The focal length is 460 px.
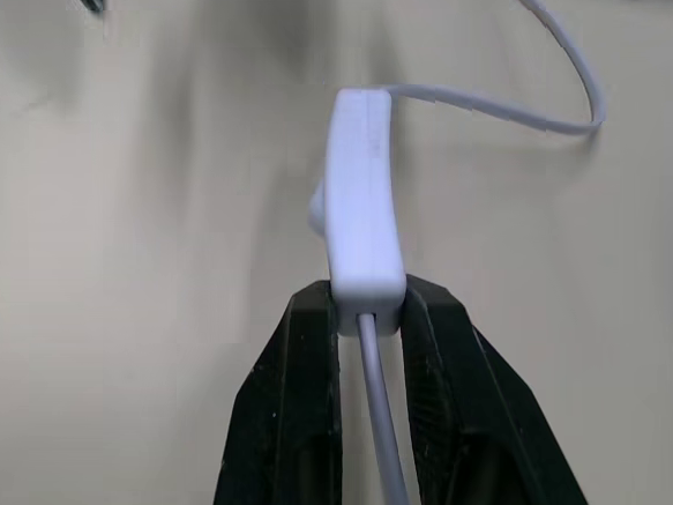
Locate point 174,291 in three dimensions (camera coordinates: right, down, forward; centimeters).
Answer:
(-5.4, 1.3, 14.9)

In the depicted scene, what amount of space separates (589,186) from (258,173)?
135 mm

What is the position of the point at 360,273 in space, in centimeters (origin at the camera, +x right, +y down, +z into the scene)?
(0.4, 0.4, 8.4)

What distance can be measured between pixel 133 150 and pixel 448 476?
0.158m

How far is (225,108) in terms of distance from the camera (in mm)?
185

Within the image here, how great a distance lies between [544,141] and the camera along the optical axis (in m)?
0.196

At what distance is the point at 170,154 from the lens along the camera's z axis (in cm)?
17.2

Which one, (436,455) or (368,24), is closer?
(436,455)

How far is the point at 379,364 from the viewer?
87mm

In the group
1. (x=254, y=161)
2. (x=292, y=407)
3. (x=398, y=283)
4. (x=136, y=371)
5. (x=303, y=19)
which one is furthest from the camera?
(x=303, y=19)

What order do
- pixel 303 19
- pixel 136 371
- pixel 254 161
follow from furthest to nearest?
pixel 303 19 → pixel 254 161 → pixel 136 371

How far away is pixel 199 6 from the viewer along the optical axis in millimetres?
208

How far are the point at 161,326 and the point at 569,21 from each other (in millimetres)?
245

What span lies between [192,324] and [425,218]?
0.091 metres

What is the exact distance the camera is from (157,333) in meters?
0.142

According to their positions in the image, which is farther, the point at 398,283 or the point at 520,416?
the point at 398,283

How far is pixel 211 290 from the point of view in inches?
5.92

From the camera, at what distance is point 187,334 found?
14.3 cm

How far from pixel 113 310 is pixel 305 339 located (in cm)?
9.6

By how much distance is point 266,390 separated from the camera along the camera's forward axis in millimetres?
67

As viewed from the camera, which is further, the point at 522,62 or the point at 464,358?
the point at 522,62

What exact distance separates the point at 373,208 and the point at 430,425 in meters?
0.042

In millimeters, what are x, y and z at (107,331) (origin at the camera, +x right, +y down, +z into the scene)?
(-72, 25, 140)
